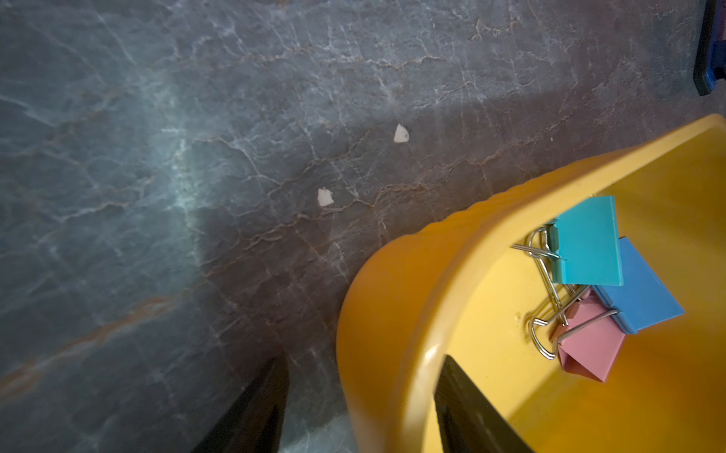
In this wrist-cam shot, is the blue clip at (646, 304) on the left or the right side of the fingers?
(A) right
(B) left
A

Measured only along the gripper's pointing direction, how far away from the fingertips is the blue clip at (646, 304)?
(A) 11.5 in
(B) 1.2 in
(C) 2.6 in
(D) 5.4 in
C

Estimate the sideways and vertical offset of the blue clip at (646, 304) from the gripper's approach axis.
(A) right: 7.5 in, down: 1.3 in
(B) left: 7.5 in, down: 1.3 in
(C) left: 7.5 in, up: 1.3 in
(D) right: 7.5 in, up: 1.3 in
A

